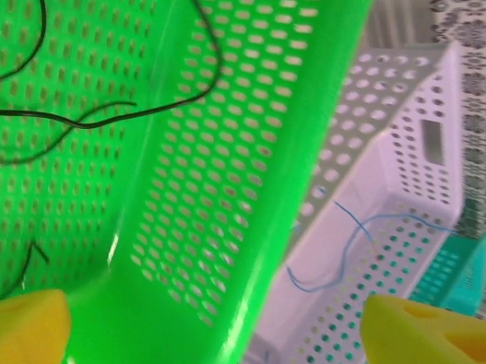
I need to move sideways to line up with the green basket located at (160, 216), and the move is 1.3 inches to the left.
To be level with the green basket located at (160, 216), the gripper must still advance 4.3 inches.
